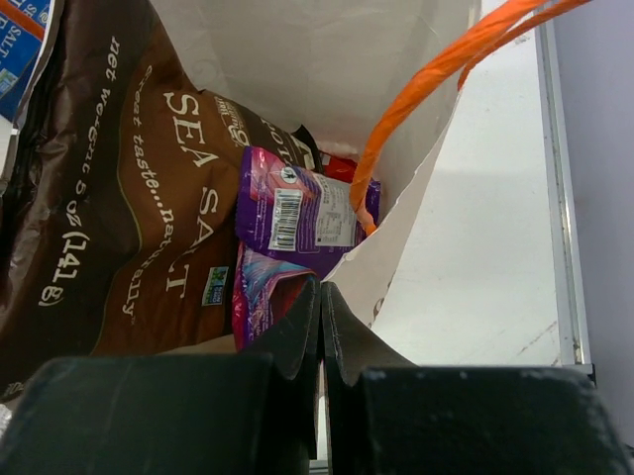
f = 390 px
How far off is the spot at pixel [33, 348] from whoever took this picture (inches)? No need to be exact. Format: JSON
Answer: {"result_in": 5}
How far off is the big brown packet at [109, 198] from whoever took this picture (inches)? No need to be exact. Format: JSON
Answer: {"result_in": 5}
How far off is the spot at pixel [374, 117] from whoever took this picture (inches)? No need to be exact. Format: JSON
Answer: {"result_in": 12}
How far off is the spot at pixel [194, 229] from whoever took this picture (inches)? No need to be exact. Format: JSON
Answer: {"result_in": 7}
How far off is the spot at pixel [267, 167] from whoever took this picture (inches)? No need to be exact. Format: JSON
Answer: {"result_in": 8}
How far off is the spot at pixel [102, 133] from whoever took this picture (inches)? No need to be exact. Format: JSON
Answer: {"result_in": 5}
